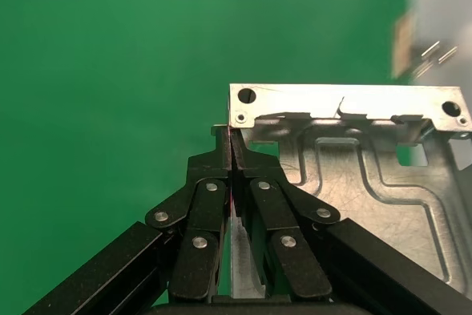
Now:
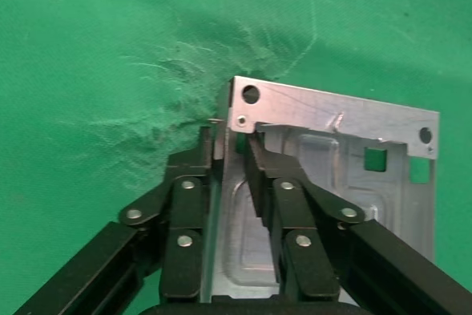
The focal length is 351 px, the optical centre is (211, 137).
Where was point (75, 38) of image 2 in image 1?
[103, 132]
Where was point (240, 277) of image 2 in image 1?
hidden
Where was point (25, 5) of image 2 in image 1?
[74, 114]
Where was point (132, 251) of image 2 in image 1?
on the gripper
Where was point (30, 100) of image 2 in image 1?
[77, 170]
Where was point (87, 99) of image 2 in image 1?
[110, 168]
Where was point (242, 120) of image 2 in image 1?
moved
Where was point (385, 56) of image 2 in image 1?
hidden
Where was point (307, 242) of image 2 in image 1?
on the gripper
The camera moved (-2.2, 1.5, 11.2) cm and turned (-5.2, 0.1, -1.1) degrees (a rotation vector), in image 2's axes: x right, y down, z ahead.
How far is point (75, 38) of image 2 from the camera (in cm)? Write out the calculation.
Match in image 1: (103, 132)
Lens distortion: small
Corrected for the turn = (103, 132) rotated by (5.2, -0.1, 1.1) degrees = (102, 98)
Shift in y = 98 - 38 = 60 px
Pixels from centre = 98 - 137 = -39 px
Depth = (focal length · move down - pixels from centre · move ahead) / shift = (351 · 1.5 - (-39) · 11.2) / 60 = (526.5 - (-436.8)) / 60 = 963.3 / 60 = 16.1 cm
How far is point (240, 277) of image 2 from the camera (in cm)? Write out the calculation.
Match in image 1: hidden, so can't triangulate
Estimated depth ≈ 14.0 cm
